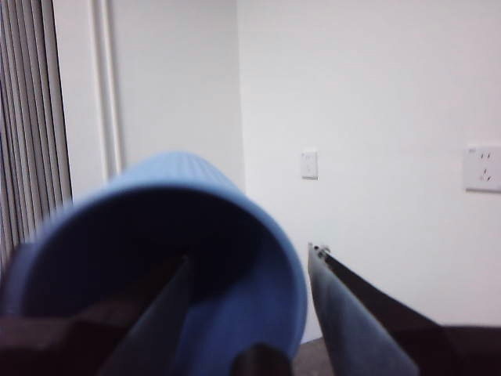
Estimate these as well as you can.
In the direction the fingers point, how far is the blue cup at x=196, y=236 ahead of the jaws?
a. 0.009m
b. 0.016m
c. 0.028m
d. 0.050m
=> d
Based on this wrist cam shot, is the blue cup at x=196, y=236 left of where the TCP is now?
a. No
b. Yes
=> b
